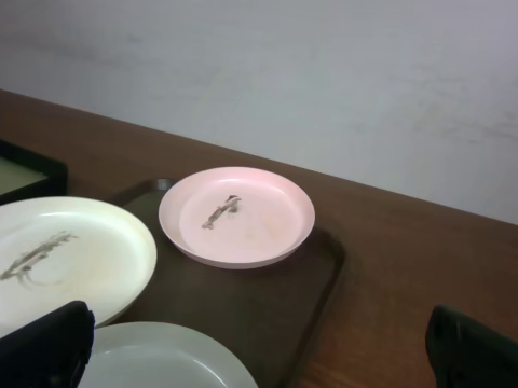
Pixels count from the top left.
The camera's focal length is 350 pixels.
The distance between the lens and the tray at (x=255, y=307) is 33 cm.
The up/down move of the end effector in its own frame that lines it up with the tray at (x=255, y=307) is 17 cm down.
